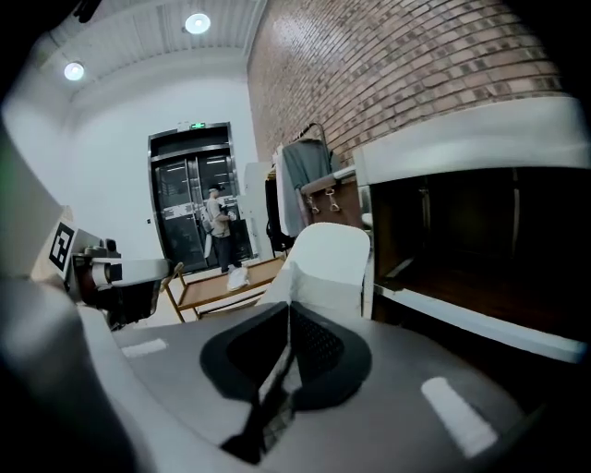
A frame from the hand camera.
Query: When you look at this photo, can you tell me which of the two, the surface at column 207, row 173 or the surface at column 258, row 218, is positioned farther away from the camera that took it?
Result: the surface at column 207, row 173
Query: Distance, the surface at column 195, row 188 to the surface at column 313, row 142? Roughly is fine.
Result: 10 feet
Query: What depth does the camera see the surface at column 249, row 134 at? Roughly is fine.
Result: 9 feet
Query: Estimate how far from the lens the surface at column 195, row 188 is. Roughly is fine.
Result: 9 feet
